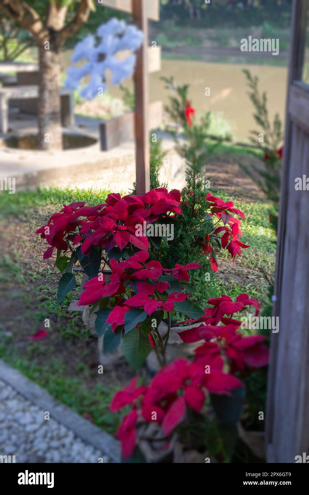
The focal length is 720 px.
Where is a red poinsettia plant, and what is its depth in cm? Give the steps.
Location: (130, 266)
Edges: (96, 206), (165, 363)
Size in the image = sqrt((165 - 96)**2 + (363 - 206)**2) = 171 px
Physical size ~ 77.2 cm
Distance from the camera = focal length * physical size / size in the image = 720 * 77.2 / 171 = 325.1 cm
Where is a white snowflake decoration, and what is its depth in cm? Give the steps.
Location: (104, 57)
Edges: (74, 89), (134, 25)
Size in the image = sqrt((134 - 74)**2 + (89 - 25)**2) = 88 px
Physical size ~ 37.3 cm
Distance from the camera = focal length * physical size / size in the image = 720 * 37.3 / 88 = 305.2 cm
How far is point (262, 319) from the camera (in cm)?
297.6
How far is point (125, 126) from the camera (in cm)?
384.8
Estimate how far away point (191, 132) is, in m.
3.11
